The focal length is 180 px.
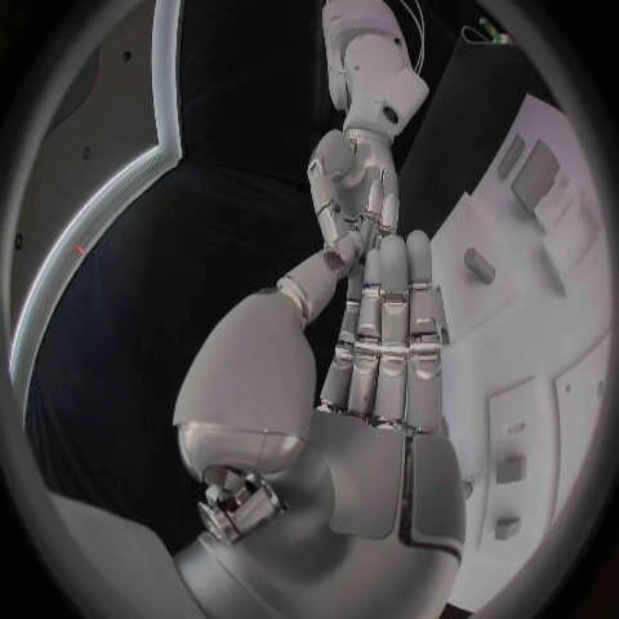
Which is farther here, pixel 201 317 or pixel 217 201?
pixel 217 201

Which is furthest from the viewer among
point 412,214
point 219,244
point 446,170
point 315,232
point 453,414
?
point 315,232

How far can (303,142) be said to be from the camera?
3.166ft

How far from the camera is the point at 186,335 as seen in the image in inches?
26.07

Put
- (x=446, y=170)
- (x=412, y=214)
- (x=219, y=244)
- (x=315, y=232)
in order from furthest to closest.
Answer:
1. (x=315, y=232)
2. (x=219, y=244)
3. (x=412, y=214)
4. (x=446, y=170)

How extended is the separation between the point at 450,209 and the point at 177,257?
1138mm

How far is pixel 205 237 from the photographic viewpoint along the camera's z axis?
0.880 metres

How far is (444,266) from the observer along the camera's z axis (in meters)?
0.210

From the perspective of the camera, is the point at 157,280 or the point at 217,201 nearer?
the point at 157,280

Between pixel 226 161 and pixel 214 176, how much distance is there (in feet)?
0.489

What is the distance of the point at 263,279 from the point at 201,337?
1.239 feet

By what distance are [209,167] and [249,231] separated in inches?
32.83

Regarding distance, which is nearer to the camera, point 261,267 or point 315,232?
point 261,267

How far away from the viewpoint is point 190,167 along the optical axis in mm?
1134

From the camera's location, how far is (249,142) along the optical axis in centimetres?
102.1

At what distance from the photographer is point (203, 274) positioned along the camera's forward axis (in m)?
0.792

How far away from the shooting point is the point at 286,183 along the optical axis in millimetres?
1252

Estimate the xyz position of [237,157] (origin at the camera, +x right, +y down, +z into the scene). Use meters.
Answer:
(-0.595, -0.981, 1.137)

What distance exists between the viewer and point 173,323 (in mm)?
663

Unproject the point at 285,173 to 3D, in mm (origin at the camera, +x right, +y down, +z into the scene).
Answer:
(-199, -837, 1180)

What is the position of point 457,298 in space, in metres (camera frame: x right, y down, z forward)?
(0.183, -0.011, 0.175)

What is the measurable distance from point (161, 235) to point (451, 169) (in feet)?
4.414

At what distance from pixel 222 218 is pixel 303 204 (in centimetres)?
57.7
